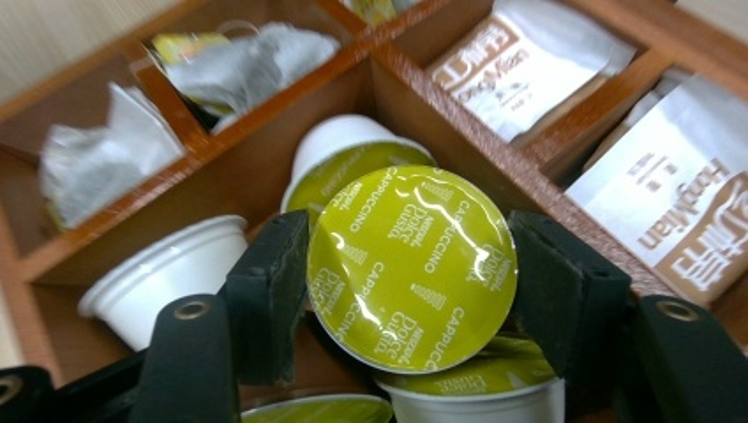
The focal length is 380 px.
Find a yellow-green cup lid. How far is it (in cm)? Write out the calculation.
Location: (411, 267)
Opposite edges: (411, 166), (411, 372)
Apparent span = 372 - 166 = 206 px
Real span ~ 4.6 cm
Depth = focal length * real span / apparent span = 380 * 4.6 / 206 = 8.5 cm
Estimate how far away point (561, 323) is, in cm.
6.7
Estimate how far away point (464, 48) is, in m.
0.140
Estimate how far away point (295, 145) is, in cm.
13.0
